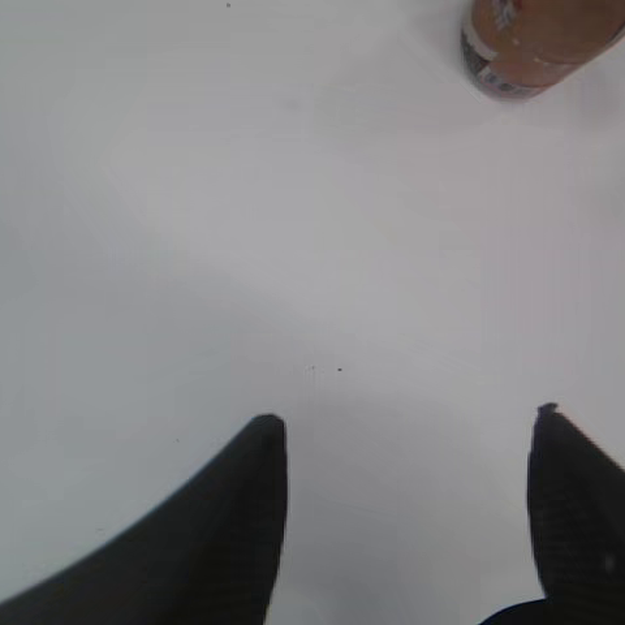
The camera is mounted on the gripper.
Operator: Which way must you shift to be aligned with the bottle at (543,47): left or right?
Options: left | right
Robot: right
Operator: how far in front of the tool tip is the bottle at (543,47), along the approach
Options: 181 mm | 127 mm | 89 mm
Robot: 181 mm
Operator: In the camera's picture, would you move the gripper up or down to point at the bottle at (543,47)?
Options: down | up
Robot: up
